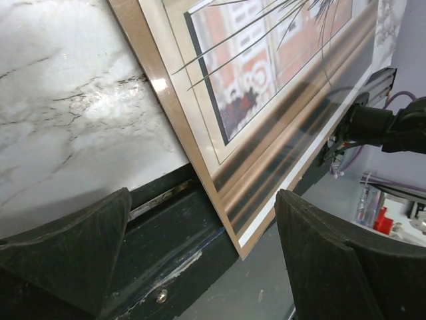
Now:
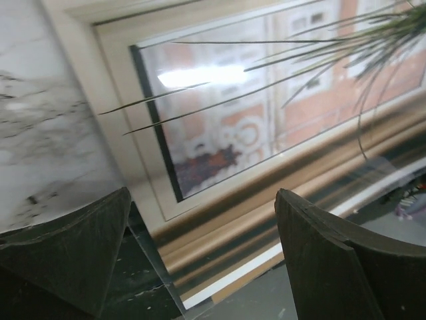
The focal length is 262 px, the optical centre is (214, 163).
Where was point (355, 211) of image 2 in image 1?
[300, 177]
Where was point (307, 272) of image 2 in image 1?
on the gripper
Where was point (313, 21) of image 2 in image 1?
out of view
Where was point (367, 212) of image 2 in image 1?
[310, 176]
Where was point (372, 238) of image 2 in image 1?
on the gripper
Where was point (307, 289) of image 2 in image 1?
on the gripper
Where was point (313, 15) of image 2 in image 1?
out of view
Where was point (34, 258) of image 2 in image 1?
on the gripper
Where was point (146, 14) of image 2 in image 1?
out of view
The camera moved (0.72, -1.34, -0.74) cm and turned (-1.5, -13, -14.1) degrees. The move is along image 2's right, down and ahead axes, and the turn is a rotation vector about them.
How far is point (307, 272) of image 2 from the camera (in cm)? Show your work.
Same point in image 1: it moves with the camera, so can't triangulate
Depth by eye ≈ 9.9 cm
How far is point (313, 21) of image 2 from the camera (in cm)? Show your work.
Same point in image 1: out of view, so can't triangulate
Depth by eye ≈ 16.1 cm
